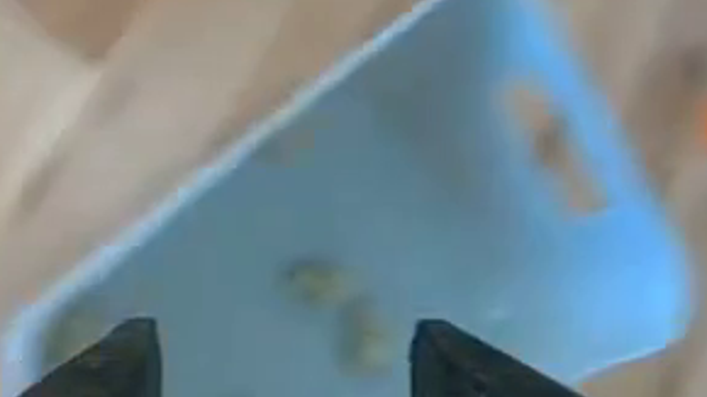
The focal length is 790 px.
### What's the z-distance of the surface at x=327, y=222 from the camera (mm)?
298

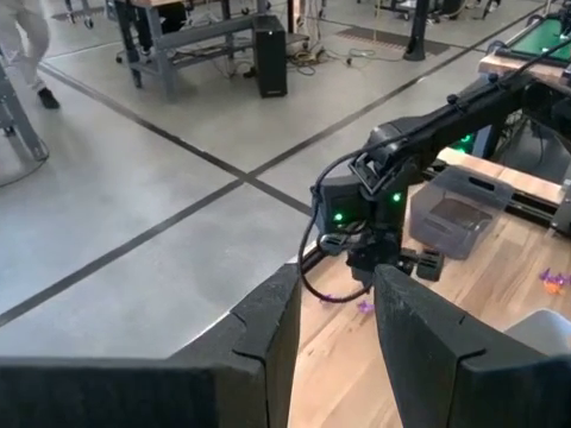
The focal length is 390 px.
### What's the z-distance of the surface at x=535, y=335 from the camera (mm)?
521

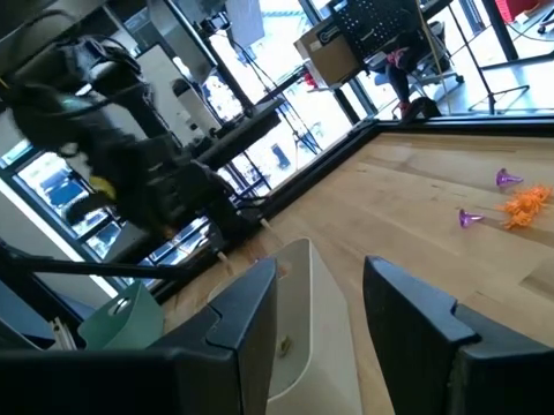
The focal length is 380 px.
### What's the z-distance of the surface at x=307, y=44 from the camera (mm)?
2300

